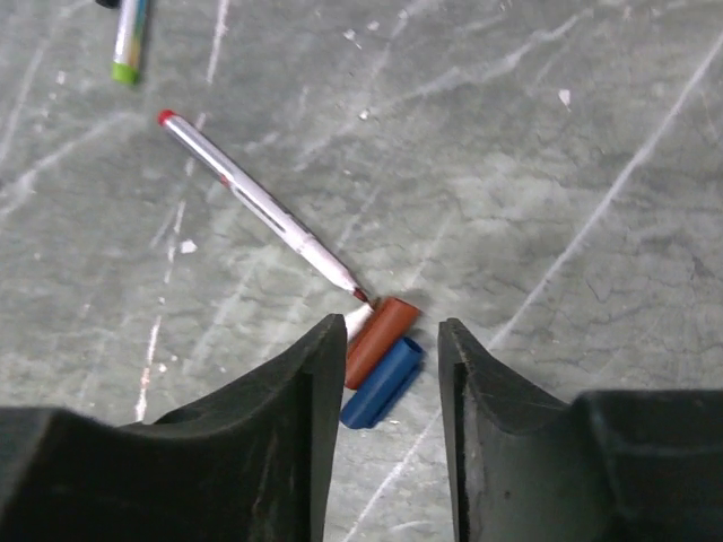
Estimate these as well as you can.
[request] If a scanner moves across this frame right to left, which of the white pen located at <237, 181> or the blue pen cap located at <386, 383> gets scanned earlier?
[reply] The blue pen cap.
[request] To drag the blue pen cap located at <386, 383> away from the white pen located at <237, 181>, should I pull it rightward in the picture?
[reply] Yes.
